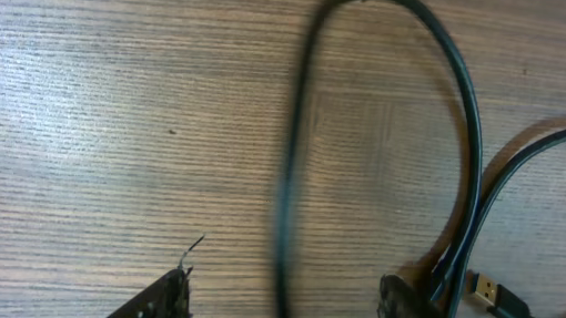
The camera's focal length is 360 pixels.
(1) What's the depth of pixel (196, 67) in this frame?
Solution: ~16.0 cm
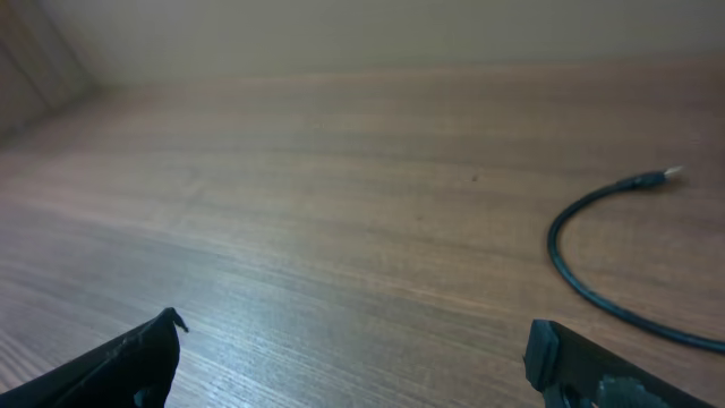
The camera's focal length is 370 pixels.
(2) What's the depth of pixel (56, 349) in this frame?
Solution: ~27.4 cm
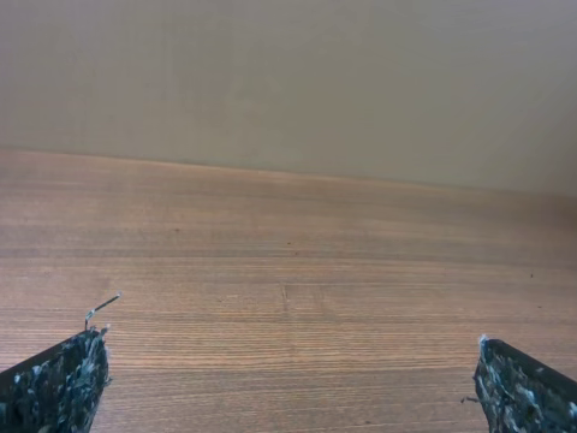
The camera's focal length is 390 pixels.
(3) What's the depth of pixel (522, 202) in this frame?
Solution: ~67.8 cm
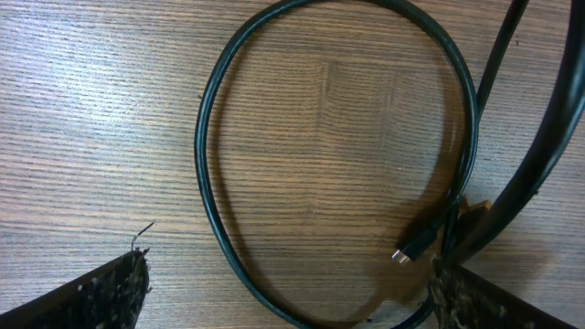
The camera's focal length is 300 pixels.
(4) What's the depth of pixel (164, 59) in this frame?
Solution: ~14.4 cm
